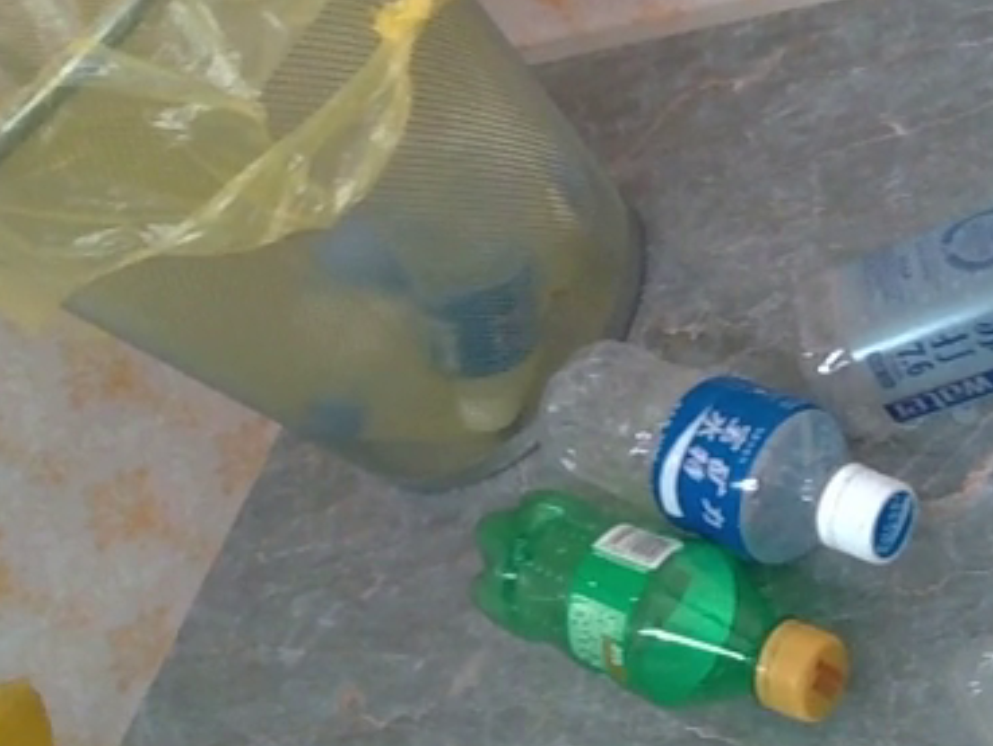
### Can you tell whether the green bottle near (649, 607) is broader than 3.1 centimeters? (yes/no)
Yes

